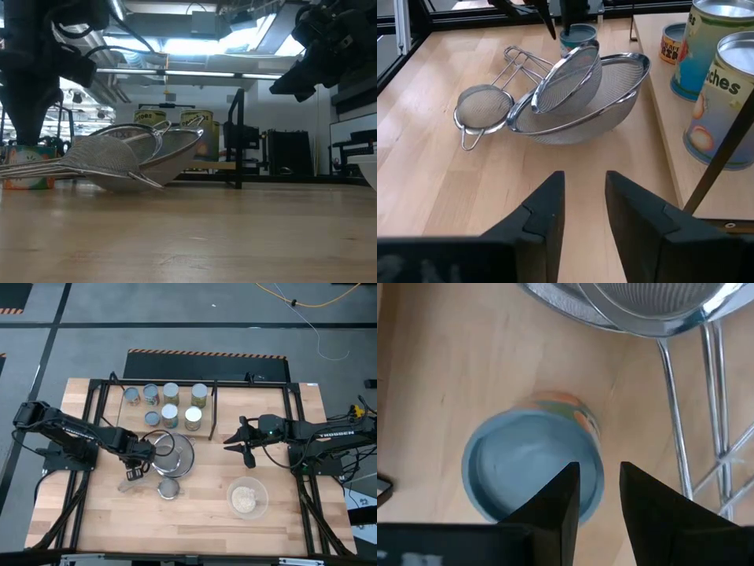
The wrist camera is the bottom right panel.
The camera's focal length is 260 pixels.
Prompt: What's the straight-line gap from fingertip to the strainer handles seen at (714, 440)?
Response: The gap is 9.7cm.

Prompt: how much to nudge the hand left or right for the short blue-topped can seen at (533, 477)
Response: Roughly 2.9cm to the left.

Prompt: In the direction the gripper is pointing, how far off is the short blue-topped can seen at (533, 477)?
Response: The short blue-topped can seen at (533, 477) is 0.7cm ahead.

